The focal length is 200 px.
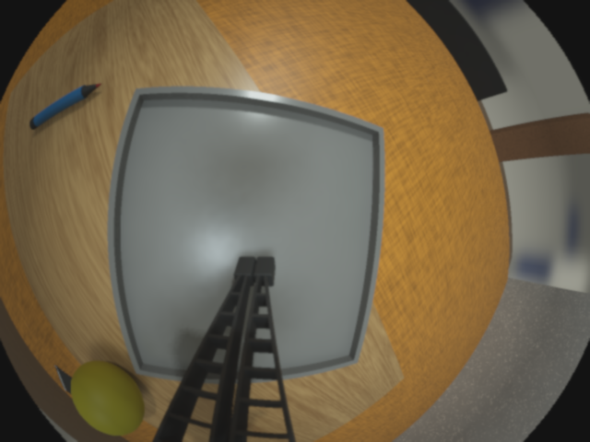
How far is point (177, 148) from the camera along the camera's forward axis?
0.340 ft

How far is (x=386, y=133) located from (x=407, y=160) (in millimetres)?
34

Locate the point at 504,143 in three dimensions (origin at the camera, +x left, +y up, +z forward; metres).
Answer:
(-1.515, 0.563, 0.757)

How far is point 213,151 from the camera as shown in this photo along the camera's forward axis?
111 millimetres

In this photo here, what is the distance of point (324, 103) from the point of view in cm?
13.8

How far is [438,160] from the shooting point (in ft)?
0.61

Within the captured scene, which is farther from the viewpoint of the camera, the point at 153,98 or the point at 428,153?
the point at 428,153

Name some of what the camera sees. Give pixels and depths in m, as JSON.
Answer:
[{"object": "tray", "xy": [233, 203], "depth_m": 0.117}]

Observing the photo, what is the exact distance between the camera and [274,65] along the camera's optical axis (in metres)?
0.12

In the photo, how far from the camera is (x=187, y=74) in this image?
102 mm

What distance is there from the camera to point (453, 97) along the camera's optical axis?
0.21 m

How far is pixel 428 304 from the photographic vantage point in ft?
0.63

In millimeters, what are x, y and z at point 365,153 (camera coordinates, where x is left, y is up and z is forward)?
(-57, 55, 146)

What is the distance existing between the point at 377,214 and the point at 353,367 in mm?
158

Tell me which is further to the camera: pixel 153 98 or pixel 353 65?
pixel 353 65

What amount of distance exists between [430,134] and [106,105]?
0.33 metres

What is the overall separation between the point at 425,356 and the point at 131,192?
401mm

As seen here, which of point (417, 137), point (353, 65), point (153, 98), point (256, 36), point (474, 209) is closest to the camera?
point (153, 98)
